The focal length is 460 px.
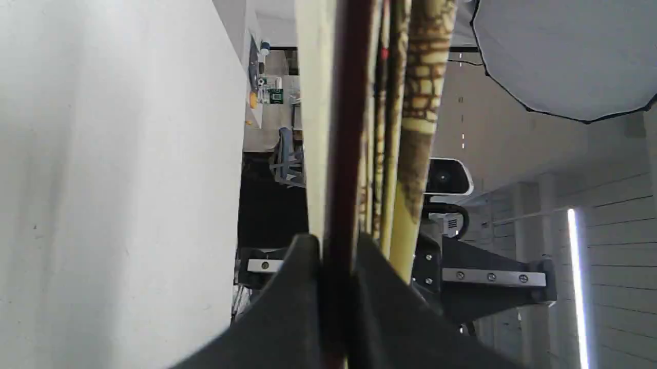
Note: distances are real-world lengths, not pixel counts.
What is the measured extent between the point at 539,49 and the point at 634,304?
243.5 centimetres

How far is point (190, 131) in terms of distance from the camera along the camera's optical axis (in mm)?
498

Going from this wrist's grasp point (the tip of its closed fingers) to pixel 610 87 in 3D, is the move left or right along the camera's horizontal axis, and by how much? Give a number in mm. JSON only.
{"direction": "right", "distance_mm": 1038}

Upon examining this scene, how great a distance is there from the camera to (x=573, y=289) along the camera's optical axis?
12.242ft

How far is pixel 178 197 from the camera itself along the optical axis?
18.30 inches

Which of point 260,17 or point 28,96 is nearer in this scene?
point 28,96

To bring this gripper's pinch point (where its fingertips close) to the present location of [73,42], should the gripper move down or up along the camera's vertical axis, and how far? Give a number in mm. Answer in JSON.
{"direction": "up", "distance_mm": 95}

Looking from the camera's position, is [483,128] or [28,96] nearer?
[28,96]

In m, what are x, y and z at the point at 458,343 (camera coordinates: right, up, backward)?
(0.020, -0.028, -0.069)

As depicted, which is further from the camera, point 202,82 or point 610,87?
point 610,87

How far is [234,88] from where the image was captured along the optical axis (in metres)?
0.714

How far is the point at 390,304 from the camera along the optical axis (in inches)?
3.21

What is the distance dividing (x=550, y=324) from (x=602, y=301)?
0.621m

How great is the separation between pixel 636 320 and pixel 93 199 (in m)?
3.850

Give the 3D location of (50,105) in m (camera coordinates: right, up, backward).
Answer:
(-0.145, 0.027, -0.248)

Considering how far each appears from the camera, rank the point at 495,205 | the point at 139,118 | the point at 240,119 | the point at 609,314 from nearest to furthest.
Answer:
the point at 139,118 < the point at 240,119 < the point at 609,314 < the point at 495,205

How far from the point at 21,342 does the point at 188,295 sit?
280mm

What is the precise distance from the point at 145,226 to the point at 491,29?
1.716 meters

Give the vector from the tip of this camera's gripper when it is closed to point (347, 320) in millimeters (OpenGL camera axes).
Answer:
(3, -6, 21)

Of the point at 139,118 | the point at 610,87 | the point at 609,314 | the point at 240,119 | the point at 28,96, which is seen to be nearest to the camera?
the point at 28,96

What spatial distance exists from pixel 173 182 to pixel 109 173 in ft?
0.438

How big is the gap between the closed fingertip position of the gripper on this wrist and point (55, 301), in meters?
0.212

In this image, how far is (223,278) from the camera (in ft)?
2.235

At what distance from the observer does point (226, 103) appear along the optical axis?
2.174 feet

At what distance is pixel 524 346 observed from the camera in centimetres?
414.0

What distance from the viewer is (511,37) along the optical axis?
1.773 meters

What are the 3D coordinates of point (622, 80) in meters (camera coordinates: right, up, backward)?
(1.074, 0.276, -1.673)
